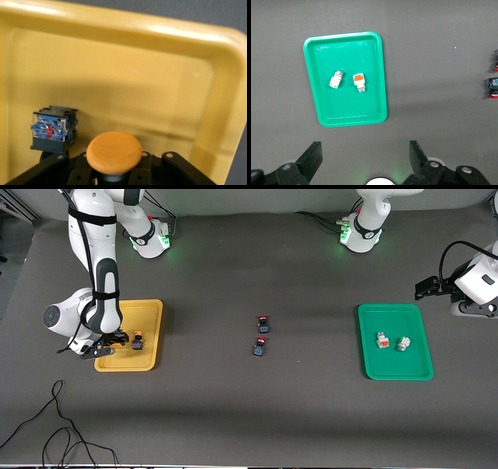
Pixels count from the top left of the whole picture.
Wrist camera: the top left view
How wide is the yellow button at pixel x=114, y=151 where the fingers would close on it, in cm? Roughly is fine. 4 cm
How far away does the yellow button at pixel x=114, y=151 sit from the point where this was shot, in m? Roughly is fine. 0.11 m
